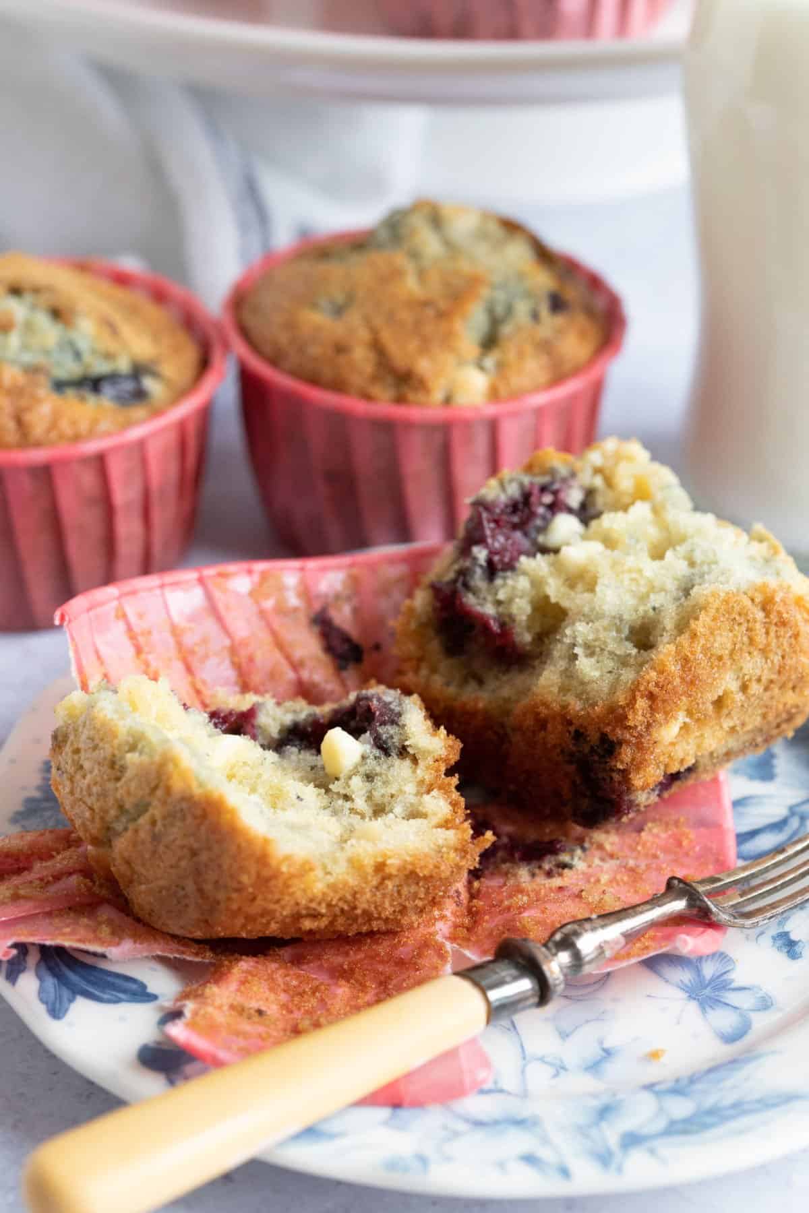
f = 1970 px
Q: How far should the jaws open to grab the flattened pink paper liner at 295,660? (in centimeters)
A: 10.3
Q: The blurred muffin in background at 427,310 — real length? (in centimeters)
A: 6.8
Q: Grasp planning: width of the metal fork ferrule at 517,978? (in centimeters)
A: 1.0
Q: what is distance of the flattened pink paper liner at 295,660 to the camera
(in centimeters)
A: 30.9
